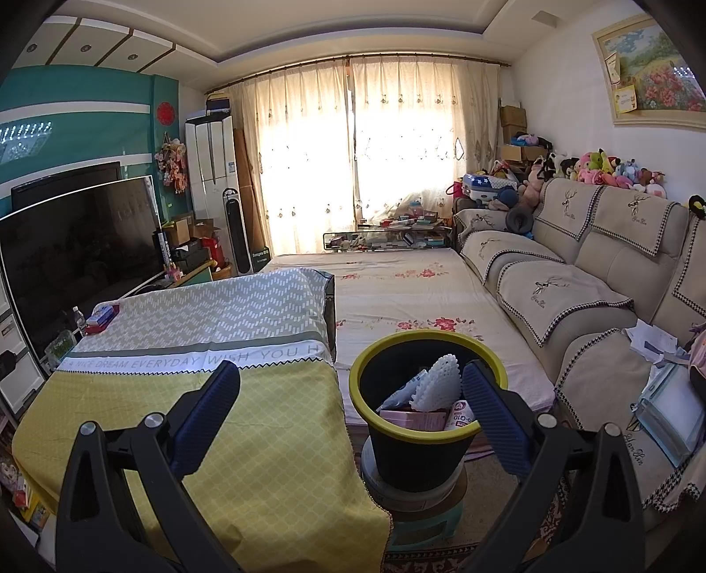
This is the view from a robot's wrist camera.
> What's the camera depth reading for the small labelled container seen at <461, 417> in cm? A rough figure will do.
37 cm
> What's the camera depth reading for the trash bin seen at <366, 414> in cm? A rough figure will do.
31 cm
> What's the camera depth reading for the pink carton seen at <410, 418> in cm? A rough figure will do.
34 cm
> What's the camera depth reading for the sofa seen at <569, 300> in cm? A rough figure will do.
83 cm
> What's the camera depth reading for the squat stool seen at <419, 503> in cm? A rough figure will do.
40 cm
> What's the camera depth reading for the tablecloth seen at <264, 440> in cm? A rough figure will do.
24 cm
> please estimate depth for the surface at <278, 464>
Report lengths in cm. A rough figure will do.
21 cm
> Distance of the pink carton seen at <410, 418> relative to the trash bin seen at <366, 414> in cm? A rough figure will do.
7 cm
